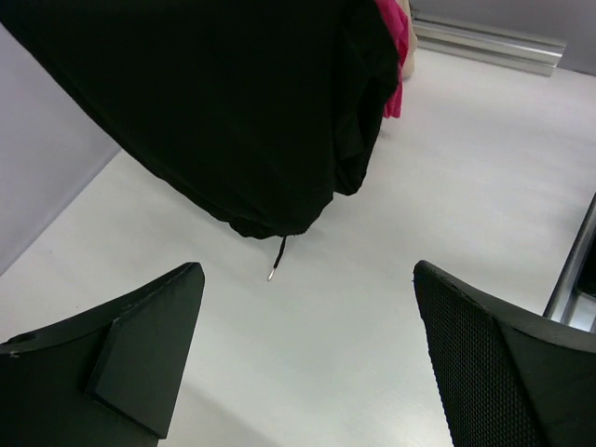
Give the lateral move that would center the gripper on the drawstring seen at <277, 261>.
3.9 centimeters left.
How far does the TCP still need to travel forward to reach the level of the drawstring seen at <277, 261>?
Roughly 20.8 centimeters.
